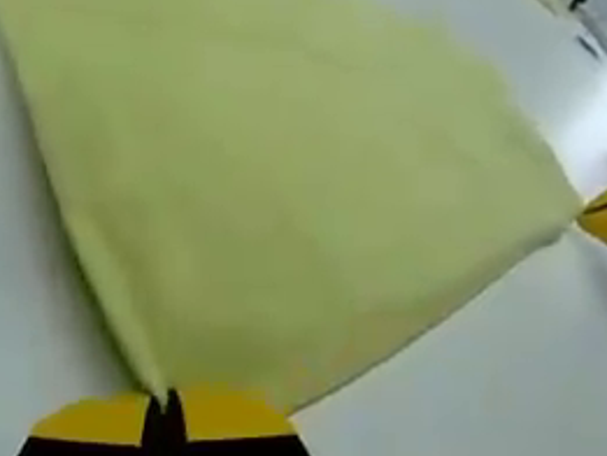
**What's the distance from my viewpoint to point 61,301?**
12.6 cm

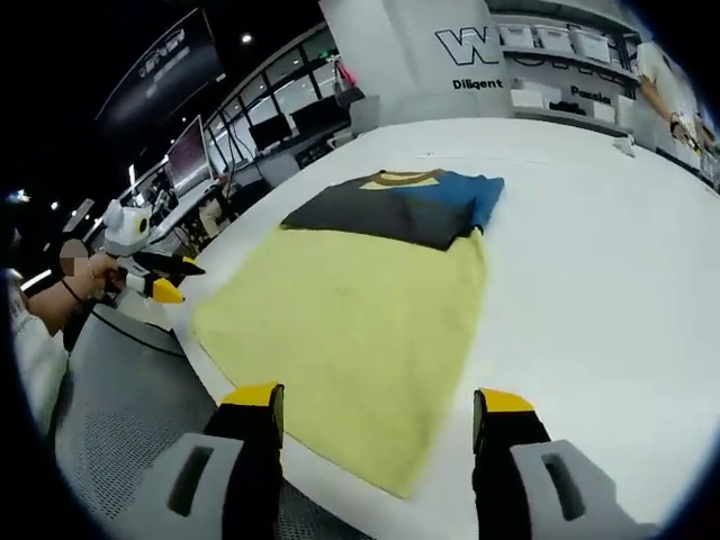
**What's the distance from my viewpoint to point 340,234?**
31.9 cm

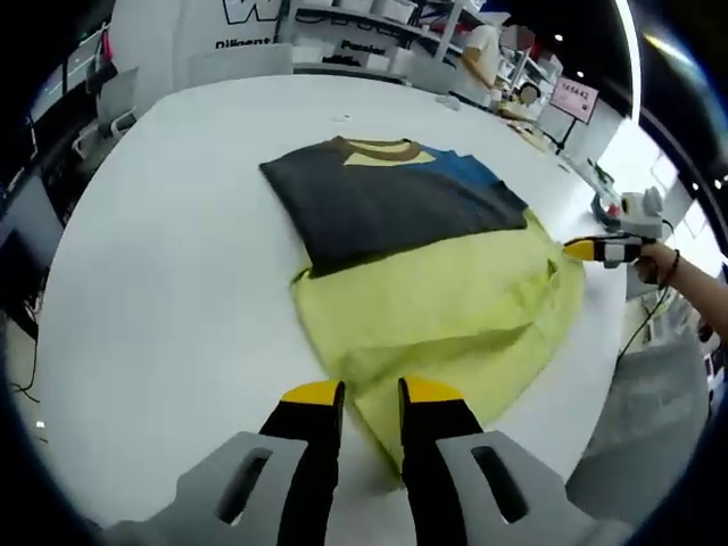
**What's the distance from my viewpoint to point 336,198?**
20.8 cm

